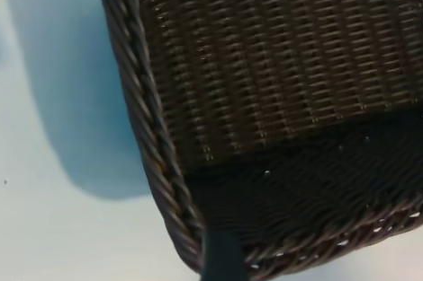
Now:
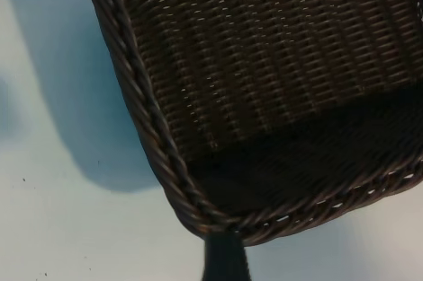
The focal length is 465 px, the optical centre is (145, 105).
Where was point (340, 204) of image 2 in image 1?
[346, 241]
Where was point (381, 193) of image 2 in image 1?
[387, 232]
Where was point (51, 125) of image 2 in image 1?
[40, 124]
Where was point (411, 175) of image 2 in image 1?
[417, 214]
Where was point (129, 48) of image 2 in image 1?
[140, 63]
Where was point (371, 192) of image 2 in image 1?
[377, 230]
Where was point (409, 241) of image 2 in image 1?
[391, 262]
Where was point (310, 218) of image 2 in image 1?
[315, 255]
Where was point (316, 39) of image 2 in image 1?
[323, 50]
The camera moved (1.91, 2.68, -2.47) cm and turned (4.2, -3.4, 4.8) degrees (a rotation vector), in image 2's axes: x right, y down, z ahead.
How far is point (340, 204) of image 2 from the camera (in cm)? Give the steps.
Match in image 1: (346, 241)
Lens distortion: small
Corrected for the turn = (346, 241) rotated by (-4.2, 3.4, -4.8) degrees = (398, 264)
Parallax in y = 264 − 204 = 60 px
Pixels from centre = 264 − 105 = 159 px
Depth = (focal length × move down − pixels from centre × move ahead) ÷ parallax = (465 × 2.68 − 159 × (-2.47)) ÷ 60 = (1246.2 − (-392.73)) ÷ 60 = 1638.93 ÷ 60 = 27.3 cm
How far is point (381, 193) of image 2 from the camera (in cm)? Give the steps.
Match in image 1: (387, 232)
Lens distortion: small
Corrected for the turn = (387, 232) rotated by (-4.2, 3.4, -4.8) degrees = (441, 251)
Parallax in x = 441 − 381 = 60 px
Pixels from centre = 441 − 145 = 296 px
Depth = (focal length × move right − pixels from centre × move ahead) ÷ parallax = (465 × 1.91 − 296 × (-2.47)) ÷ 60 = (888.15 − (-731.12)) ÷ 60 = 1619.27 ÷ 60 = 27.0 cm
